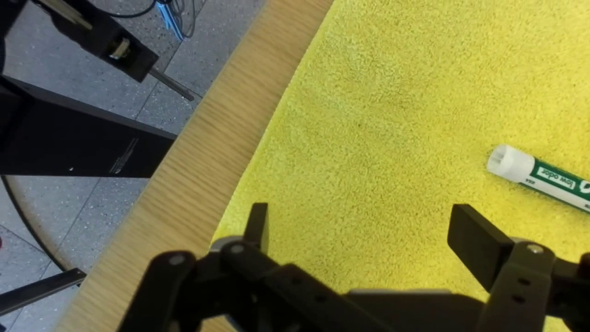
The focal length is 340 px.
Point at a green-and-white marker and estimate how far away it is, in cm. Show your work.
Location: (513, 164)
Edges: (537, 190), (548, 164)
Size in pixels = √((548 − 537)² + (190 − 164)²) = 28 px
True size ≈ 1.6 cm
Distance = focal length × true size / size in pixels = 340 × 1.6 / 28 = 19.4 cm
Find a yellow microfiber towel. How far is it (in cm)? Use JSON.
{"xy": [433, 80], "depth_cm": 21.1}
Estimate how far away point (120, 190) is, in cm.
98.7
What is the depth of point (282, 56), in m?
0.220
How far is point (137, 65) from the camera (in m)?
0.225
